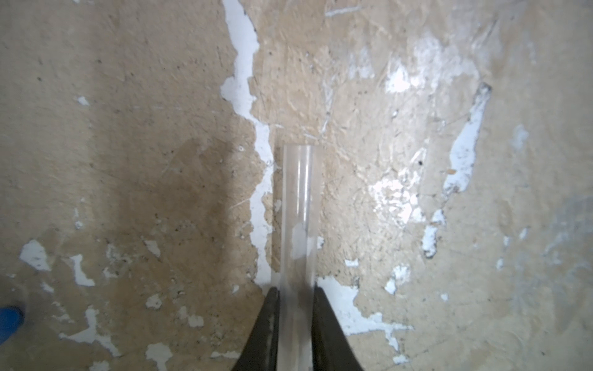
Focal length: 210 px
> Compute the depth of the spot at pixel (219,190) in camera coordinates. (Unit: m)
roughly 0.091 m
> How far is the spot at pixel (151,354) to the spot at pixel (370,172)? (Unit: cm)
roughly 13.6 cm
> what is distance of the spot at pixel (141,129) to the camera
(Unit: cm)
roughly 8.8 cm
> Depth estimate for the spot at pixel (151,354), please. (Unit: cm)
roughly 10.5 cm
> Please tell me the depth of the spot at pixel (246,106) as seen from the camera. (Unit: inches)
roughly 3.4 in
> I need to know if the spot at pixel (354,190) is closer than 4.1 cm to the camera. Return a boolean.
false
